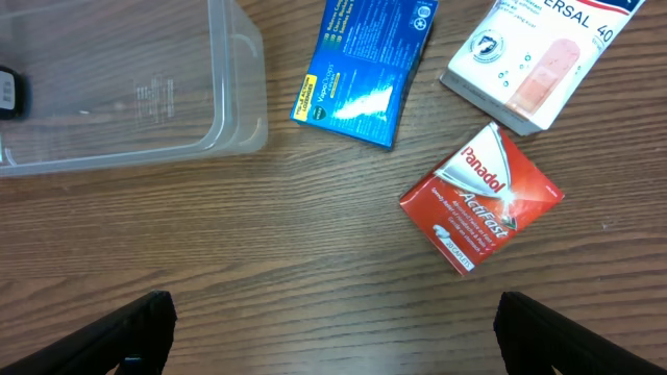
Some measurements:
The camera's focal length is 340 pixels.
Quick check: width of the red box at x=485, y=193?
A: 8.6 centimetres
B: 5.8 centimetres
A
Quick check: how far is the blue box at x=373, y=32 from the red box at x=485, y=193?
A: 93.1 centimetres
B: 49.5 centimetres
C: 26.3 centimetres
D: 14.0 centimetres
D
